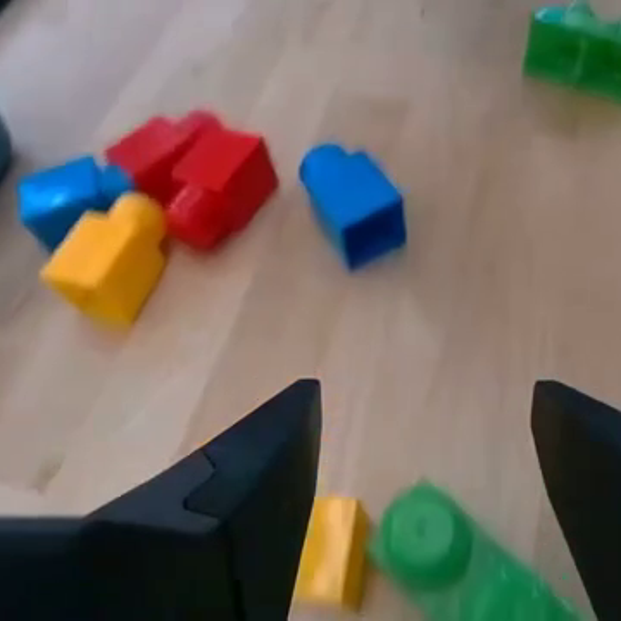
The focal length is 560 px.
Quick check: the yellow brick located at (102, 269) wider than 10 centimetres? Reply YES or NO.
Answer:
NO
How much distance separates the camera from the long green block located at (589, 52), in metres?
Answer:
0.292 metres
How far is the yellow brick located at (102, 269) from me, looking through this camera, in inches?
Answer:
9.4 inches
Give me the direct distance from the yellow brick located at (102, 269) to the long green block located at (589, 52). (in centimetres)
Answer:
26.4 centimetres
